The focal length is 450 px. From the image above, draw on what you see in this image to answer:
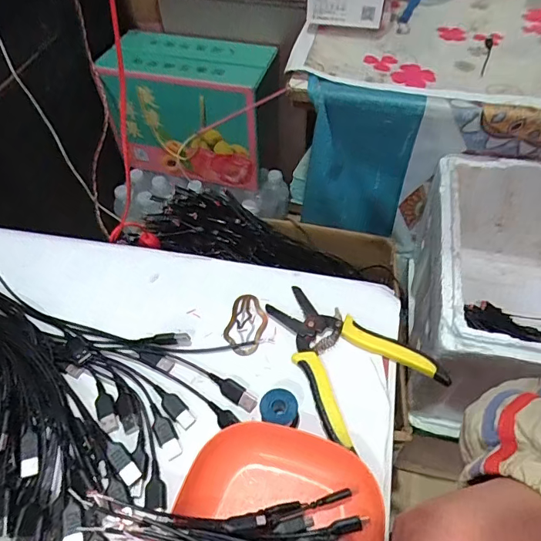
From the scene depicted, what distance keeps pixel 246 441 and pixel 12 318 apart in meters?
0.257

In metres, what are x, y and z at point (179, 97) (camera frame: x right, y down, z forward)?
(-0.166, -0.315, 0.811)

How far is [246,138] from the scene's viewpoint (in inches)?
33.15

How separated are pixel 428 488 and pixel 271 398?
0.599 metres

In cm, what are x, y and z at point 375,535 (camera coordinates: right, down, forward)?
(7.2, 18.1, 30.5)

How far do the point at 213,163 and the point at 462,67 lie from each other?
0.483 metres

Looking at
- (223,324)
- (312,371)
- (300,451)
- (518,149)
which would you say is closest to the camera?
(300,451)

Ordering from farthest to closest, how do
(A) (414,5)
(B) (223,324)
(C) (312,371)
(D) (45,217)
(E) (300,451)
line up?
(A) (414,5), (D) (45,217), (B) (223,324), (C) (312,371), (E) (300,451)

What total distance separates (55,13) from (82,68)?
0.094 m

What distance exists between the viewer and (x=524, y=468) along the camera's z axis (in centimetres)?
24.7

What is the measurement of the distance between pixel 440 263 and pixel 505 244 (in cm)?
28.8

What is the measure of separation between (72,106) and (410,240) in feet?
2.193

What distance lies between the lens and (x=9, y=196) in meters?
0.663

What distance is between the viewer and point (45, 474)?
1.117ft

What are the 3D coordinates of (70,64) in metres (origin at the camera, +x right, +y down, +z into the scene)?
(-0.343, -0.354, 0.765)

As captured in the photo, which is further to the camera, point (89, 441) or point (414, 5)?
point (414, 5)

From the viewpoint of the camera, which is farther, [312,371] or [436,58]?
[436,58]

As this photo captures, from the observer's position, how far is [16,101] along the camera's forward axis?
0.664 m

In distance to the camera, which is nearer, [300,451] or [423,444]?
[300,451]

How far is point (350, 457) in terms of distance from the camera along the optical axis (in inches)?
12.81

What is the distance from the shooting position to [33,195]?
70.6 centimetres

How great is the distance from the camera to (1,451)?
343 millimetres

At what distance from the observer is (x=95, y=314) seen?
439mm
